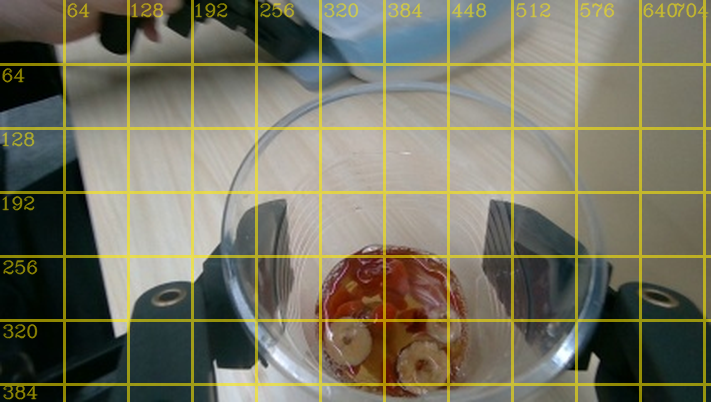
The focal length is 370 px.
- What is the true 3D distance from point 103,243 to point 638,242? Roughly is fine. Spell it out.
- two hundred seventy-five millimetres
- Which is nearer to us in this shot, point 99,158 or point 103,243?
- point 103,243
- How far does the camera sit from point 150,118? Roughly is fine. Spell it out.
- two hundred sixty-two millimetres
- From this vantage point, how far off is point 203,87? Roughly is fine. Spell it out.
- two hundred seventy-seven millimetres
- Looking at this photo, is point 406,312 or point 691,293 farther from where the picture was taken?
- point 691,293
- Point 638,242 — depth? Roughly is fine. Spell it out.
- one hundred sixty-nine millimetres
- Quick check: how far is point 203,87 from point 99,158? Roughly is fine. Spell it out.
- eighty-seven millimetres
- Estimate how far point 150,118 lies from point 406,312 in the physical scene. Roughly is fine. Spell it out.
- two hundred forty-nine millimetres
